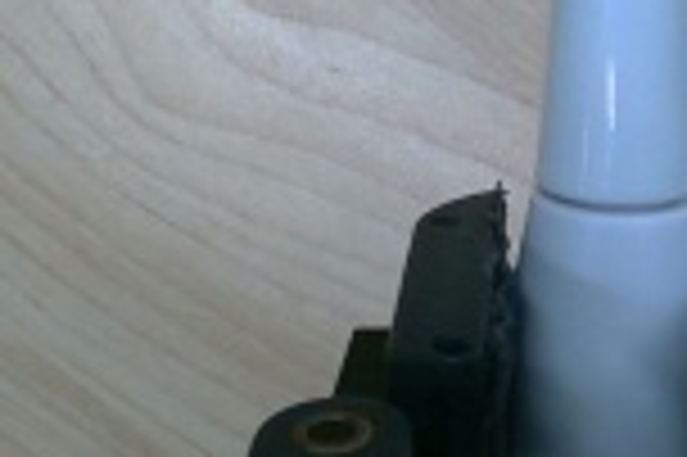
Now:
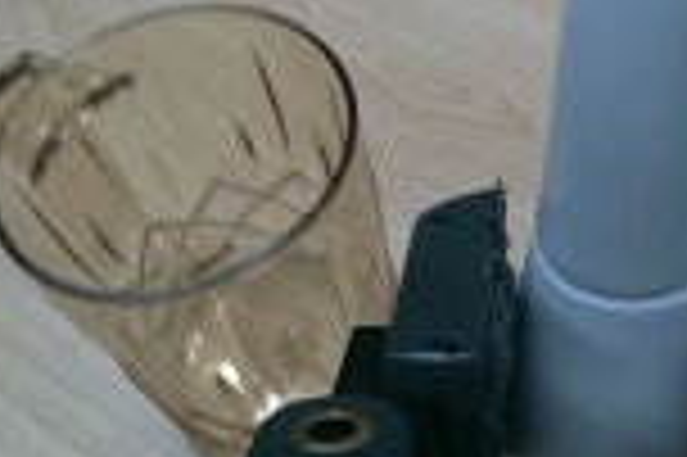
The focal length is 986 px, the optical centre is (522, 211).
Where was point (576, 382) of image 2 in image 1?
moved
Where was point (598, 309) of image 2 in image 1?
moved
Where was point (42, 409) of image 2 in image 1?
out of view
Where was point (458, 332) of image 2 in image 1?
on the gripper
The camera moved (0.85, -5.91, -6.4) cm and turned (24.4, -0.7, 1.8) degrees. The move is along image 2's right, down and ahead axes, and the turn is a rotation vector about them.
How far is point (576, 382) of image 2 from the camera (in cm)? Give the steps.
Same point in image 1: it moved, so can't triangulate
Estimated depth: about 8.8 cm
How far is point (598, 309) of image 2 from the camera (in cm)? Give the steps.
Same point in image 1: it moved, so can't triangulate
Estimated depth: about 8.6 cm
